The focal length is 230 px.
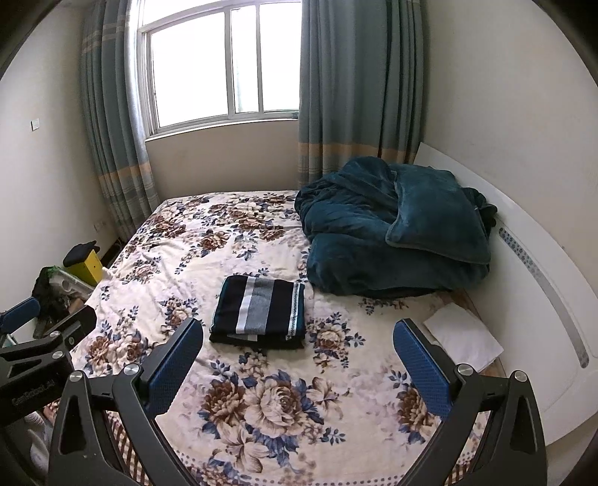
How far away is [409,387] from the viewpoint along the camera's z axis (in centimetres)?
62.2

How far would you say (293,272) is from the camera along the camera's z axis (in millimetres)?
1033

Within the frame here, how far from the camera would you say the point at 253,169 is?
174.0 cm

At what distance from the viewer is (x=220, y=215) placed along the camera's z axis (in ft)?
4.639

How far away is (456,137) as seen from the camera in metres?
1.016

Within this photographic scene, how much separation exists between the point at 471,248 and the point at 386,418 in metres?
0.665

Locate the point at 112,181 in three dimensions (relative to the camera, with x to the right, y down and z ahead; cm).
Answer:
(-179.6, -68.1, 157.5)

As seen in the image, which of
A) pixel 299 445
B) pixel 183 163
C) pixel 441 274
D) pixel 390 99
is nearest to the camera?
pixel 299 445

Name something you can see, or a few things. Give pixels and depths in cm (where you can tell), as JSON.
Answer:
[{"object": "heaped teal blanket", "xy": [396, 232], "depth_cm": 79.7}, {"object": "white folded cloth", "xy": [464, 337], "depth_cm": 70.1}, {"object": "floral bed cover", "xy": [179, 254], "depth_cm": 112.8}, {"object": "folded garment", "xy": [261, 312], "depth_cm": 80.0}, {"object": "white headboard", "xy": [542, 292]}]

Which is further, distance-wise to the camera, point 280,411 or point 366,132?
point 366,132

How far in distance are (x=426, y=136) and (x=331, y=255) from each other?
1.223 meters

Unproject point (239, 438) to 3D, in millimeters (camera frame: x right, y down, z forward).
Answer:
(-183, 540, 502)

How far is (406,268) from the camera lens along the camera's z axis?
81.1cm

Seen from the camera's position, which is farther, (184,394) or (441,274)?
(441,274)

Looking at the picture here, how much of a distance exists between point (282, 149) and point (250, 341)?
1396 mm

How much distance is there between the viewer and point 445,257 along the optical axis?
77.0cm

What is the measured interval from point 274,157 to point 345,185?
2.768 feet

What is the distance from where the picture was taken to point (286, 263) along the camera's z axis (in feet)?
3.535
